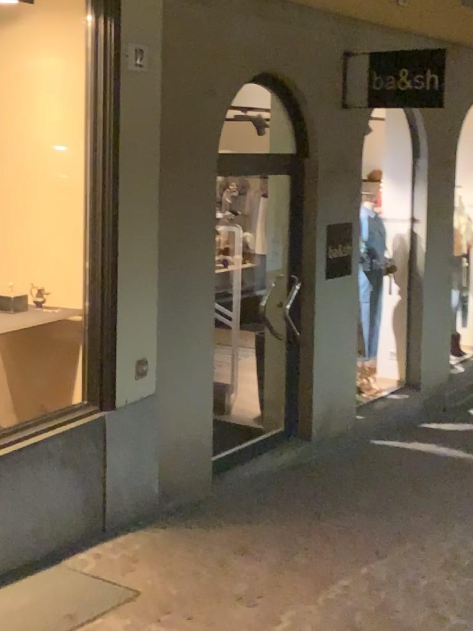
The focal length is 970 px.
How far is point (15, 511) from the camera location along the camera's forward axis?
4.60 meters

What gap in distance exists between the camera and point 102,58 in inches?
192

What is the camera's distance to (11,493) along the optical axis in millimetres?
4565

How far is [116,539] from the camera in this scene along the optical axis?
16.8 ft

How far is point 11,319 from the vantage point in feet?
15.6

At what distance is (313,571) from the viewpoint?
480 centimetres
